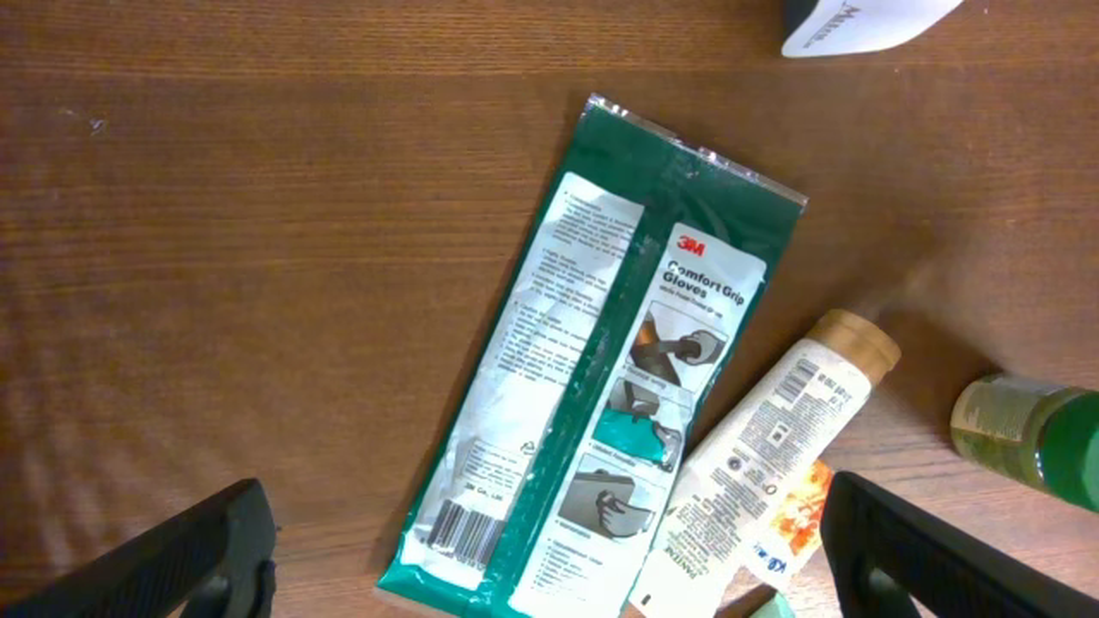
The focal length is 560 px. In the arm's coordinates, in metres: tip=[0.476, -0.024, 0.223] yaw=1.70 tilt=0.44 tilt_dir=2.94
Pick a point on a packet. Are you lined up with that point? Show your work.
Packet: at (658, 239)
Going straight down, the gripper lands at: (489, 351)
Error right in the picture ≈ 0.095 m
Error up in the picture ≈ 0.064 m
Picture right, in the arm's axes = (cos(yaw), sin(yaw)) = (cos(1.70), sin(1.70)) = (-0.129, 0.992)
Picture up, in the arm's axes = (-sin(yaw), cos(yaw)) = (-0.992, -0.129)
Move = error right × picture right + error up × picture up = 0.095 × (-0.129, 0.992) + 0.064 × (-0.992, -0.129) = (-0.076, 0.086) m
New position = tip + move = (0.476, -0.024) + (-0.076, 0.086) = (0.400, 0.062) m
Length of the move = √((-0.076)² + 0.086²) = 0.115 m
Lined up (within 0.02 m)? 0.115 ≥ 0.02, so no
